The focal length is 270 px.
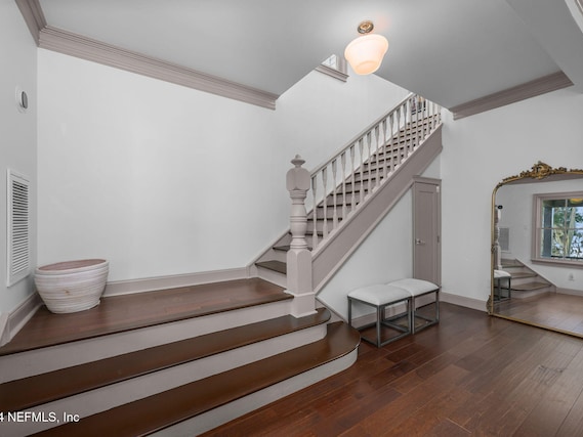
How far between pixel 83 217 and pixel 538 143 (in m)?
5.02

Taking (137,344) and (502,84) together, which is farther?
(502,84)

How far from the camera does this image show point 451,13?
216cm

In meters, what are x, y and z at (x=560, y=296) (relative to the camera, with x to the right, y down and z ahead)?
(3.07, 0.89, 3.06)

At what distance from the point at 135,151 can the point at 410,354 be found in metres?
3.31

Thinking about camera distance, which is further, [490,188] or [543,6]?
[490,188]

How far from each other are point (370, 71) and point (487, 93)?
2313 millimetres

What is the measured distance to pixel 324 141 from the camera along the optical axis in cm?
420

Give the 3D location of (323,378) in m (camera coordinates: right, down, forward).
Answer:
(0.25, 1.26, 2.14)

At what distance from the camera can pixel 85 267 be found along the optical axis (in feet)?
6.85

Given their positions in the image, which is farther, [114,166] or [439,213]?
[439,213]

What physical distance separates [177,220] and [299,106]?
2.31 m

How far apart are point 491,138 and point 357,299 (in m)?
2.91

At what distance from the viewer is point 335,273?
9.64 feet

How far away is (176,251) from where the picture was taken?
2.94m

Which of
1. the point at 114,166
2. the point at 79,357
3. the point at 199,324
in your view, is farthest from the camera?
the point at 114,166

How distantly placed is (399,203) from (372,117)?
2044 millimetres

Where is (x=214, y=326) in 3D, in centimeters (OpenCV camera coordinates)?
(-62, 88, 220)

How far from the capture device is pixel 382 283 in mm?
3343

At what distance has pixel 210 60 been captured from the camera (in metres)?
2.78

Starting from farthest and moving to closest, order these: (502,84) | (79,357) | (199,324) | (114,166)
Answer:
(502,84) > (114,166) > (199,324) > (79,357)

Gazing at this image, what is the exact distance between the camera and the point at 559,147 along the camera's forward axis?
308 cm

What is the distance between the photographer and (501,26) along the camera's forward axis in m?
2.30
